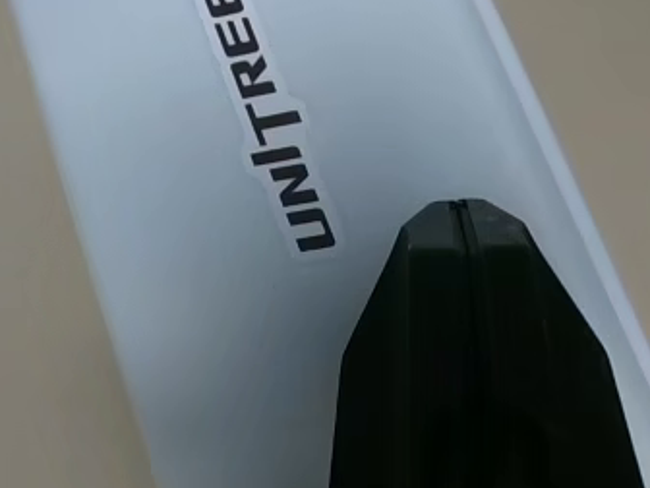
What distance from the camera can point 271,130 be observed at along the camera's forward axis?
13.8 cm

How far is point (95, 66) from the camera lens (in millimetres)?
152

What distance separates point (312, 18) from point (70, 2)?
51 mm

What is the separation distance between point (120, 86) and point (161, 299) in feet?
0.137

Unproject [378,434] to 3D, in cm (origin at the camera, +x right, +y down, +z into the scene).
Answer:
(0.5, 1.8, 7.5)

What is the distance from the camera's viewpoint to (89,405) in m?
0.165

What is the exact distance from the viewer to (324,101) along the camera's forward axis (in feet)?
0.446

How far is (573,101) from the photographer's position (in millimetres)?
144

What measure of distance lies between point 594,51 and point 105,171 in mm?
98

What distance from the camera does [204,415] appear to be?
5.50 inches

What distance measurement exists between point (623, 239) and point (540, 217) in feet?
0.056

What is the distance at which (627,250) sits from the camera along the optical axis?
0.455 feet

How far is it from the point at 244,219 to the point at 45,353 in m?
0.060

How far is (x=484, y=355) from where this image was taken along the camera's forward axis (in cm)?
7.6

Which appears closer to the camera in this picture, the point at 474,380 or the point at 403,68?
the point at 474,380

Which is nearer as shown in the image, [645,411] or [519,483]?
[519,483]

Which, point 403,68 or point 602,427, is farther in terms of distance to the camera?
point 403,68

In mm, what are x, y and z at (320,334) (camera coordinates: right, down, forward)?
(-1, 15, 132)

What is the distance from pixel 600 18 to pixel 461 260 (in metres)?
0.082

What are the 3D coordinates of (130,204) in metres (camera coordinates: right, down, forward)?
(-0.036, -0.008, 0.147)

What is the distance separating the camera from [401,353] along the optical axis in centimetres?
8.0
